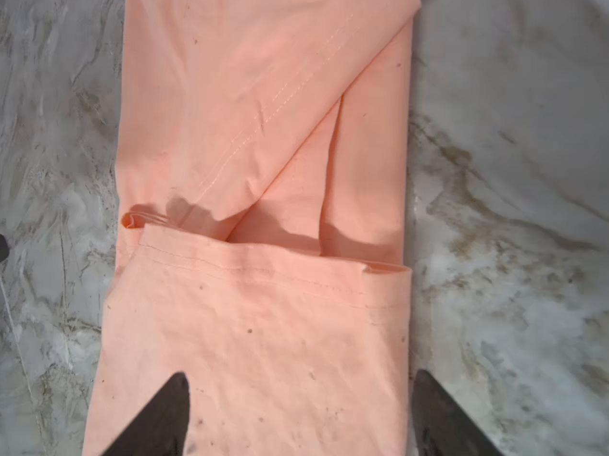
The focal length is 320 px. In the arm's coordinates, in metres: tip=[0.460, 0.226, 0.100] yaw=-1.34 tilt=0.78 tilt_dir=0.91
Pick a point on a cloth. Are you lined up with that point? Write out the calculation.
Cloth: at (260, 291)
Going straight down, the gripper lands at: (368, 335)
Error right in the picture ≈ -0.062 m
Error up in the picture ≈ 0.013 m
Picture right, in the arm's axes = (cos(yaw), sin(yaw)) = (cos(-1.34), sin(-1.34)) = (0.229, -0.973)
Picture up, in the arm's axes = (-sin(yaw), cos(yaw)) = (0.973, 0.229)
Move = error right × picture right + error up × picture up = -0.062 × (0.229, -0.973) + 0.013 × (0.973, 0.229) = (-0.002, 0.063) m
Goal = tip + move = (0.460, 0.226) + (-0.002, 0.063) = (0.458, 0.289) m
Length of the move = √((-0.002)² + 0.063²) = 0.063 m
Lined up (within 0.02 m)? 0.063 ≥ 0.02, so no
